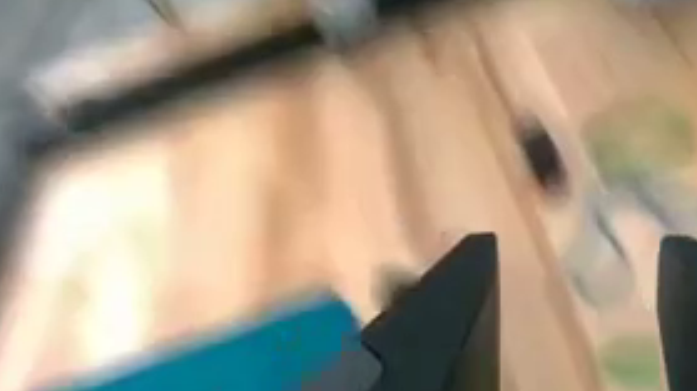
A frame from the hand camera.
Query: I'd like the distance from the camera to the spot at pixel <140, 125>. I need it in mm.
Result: 632
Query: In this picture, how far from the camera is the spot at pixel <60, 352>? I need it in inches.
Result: 19.9
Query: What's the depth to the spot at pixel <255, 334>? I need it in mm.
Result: 432
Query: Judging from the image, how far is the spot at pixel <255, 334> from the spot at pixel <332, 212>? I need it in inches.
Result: 3.5
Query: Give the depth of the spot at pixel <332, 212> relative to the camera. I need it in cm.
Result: 48.7
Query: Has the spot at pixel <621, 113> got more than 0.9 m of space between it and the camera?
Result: no
